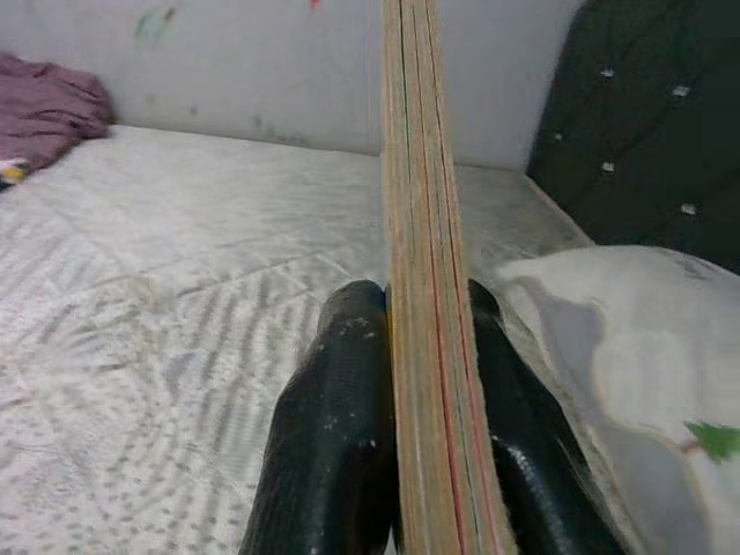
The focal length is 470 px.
Input: What depth does the camera see point (86, 374) at (cm)? Digits only.
Output: 55.0
Input: From where the camera sits, does point (86, 189) lie nearer than point (175, 434)? Answer yes or no.
Output: no
Input: I want to know how far point (140, 414) is from point (175, 434). Answer in cm. Digits only.
Output: 5.0
Input: From where the camera stands, is point (245, 522) or point (597, 471) closer?
Output: point (245, 522)
